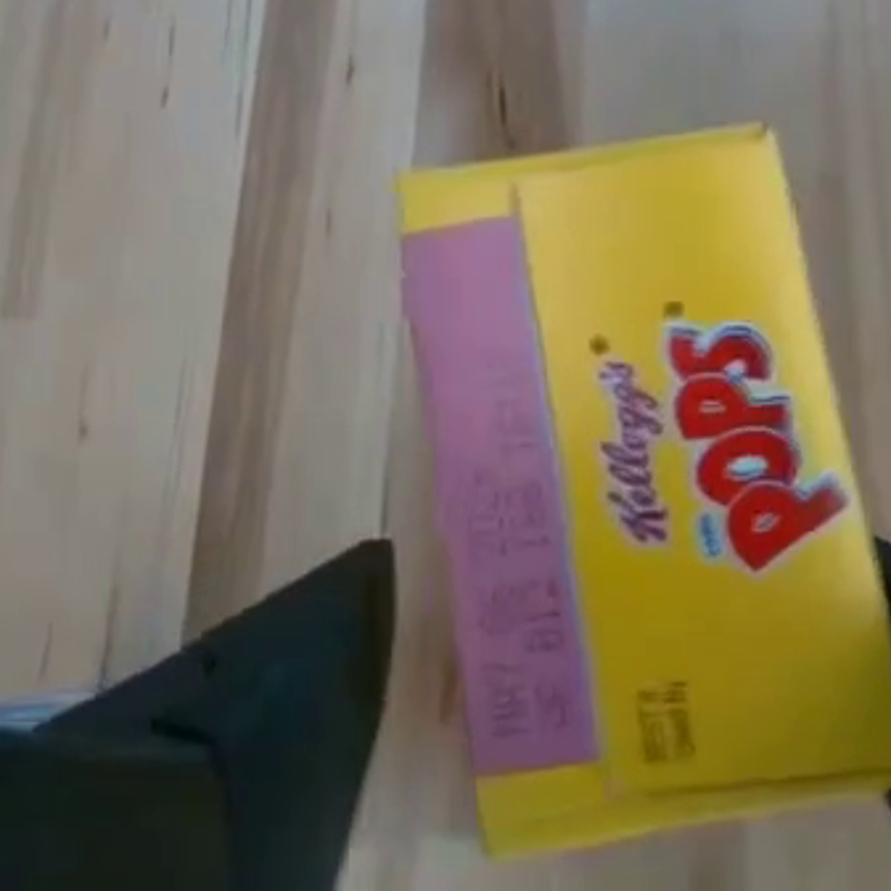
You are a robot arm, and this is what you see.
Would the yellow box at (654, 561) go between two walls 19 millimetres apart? no
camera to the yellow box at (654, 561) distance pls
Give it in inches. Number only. 3.4
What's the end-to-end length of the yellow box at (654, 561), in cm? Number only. 7.4
